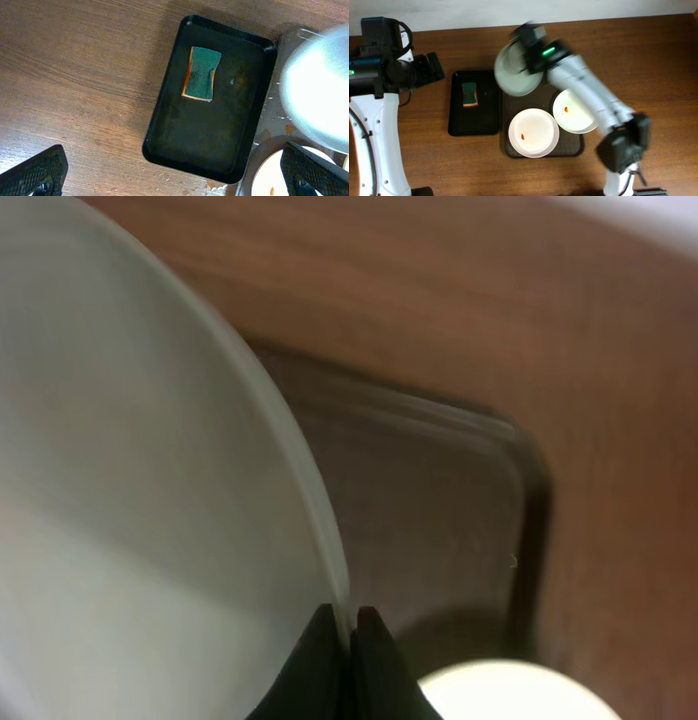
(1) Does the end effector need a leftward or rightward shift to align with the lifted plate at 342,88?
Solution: right
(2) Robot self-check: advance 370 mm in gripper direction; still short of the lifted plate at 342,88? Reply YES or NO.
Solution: NO.
